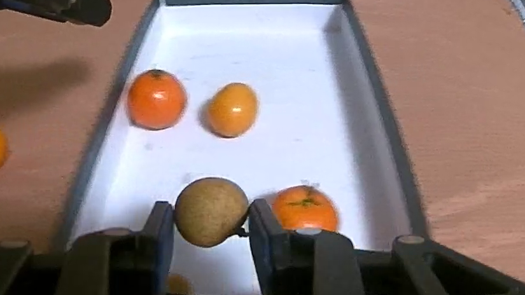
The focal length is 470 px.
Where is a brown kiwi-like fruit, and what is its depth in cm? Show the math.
Location: (212, 206)
Endpoints: (194, 182), (227, 237)
Apparent span = sqrt((227 - 194)**2 + (237 - 182)**2) = 64 px
Real span ~ 2.0 cm
Depth = focal length * real span / apparent span = 470 * 2.0 / 64 = 14.7 cm
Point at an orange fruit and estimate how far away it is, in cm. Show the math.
Location: (156, 100)
Endpoints: (151, 129), (161, 70)
Apparent span = sqrt((161 - 151)**2 + (129 - 70)**2) = 60 px
Real span ~ 4.0 cm
Depth = focal length * real span / apparent span = 470 * 4.0 / 60 = 31.3 cm
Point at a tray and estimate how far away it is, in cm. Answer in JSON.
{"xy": [326, 128], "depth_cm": 31.8}
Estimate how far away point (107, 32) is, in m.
0.448
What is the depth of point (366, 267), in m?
0.088
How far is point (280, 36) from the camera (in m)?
0.422
